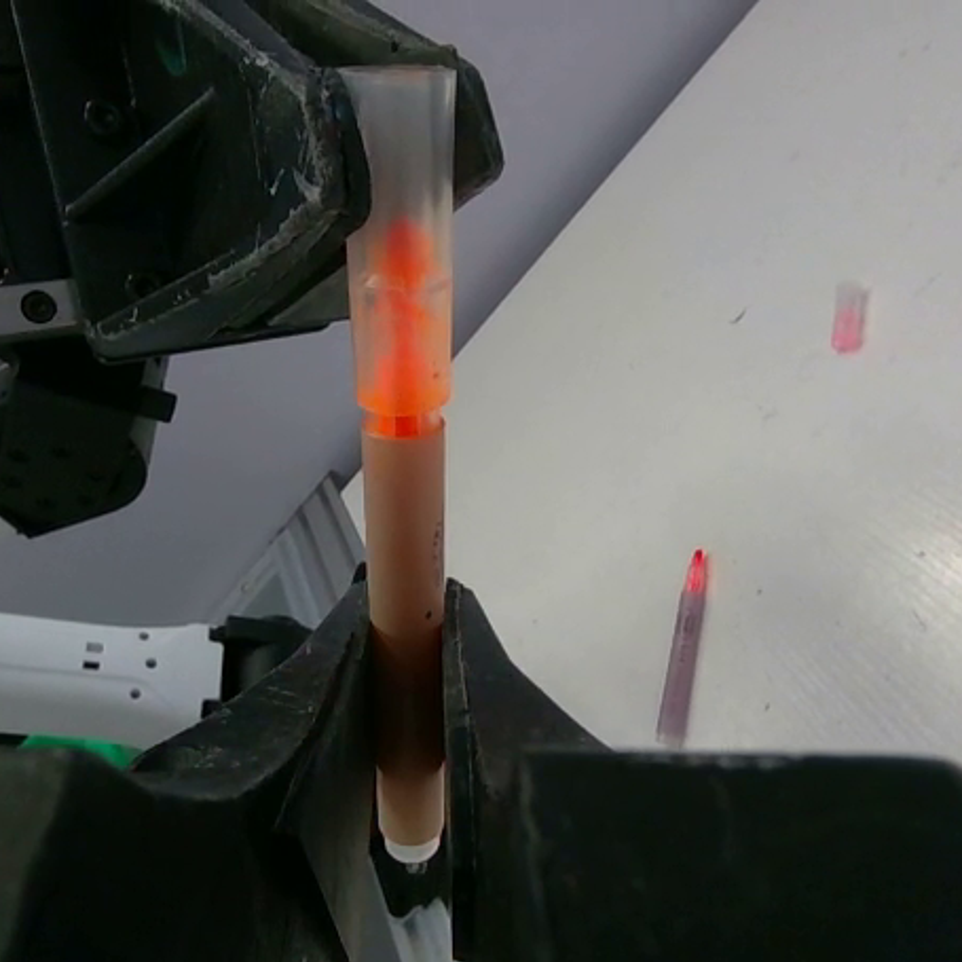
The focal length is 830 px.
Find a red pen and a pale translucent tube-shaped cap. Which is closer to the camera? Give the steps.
Red pen: pixel (671, 728), depth ~ 42.1 cm
Pale translucent tube-shaped cap: pixel (398, 259), depth ~ 9.3 cm
Comparison: 9.3 < 42.1
Closer to the camera: pale translucent tube-shaped cap
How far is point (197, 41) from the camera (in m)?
0.11
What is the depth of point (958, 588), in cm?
35.6
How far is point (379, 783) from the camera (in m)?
0.13
